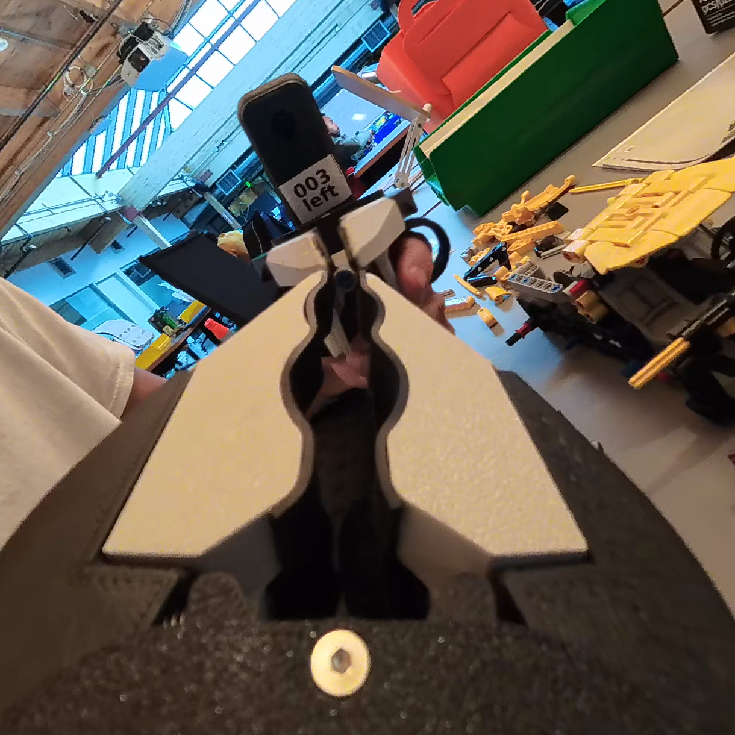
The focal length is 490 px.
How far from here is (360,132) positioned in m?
4.500

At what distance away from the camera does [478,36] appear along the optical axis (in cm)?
97.0

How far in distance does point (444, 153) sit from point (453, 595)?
56.2cm

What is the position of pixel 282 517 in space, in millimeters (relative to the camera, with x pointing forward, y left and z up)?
(71, 12, -21)

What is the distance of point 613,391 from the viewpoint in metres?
0.239

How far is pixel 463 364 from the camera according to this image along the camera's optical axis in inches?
3.87

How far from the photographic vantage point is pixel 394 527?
74 millimetres

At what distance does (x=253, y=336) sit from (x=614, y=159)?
44.4cm

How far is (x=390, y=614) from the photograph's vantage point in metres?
0.221

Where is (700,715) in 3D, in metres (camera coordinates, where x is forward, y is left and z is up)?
(0.053, -0.033, -0.035)

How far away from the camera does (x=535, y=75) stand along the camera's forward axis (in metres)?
0.509

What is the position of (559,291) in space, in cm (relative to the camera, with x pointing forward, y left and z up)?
(25.3, -9.9, 4.1)

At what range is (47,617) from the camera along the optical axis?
0.058m

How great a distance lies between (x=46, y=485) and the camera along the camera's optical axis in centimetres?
30.9
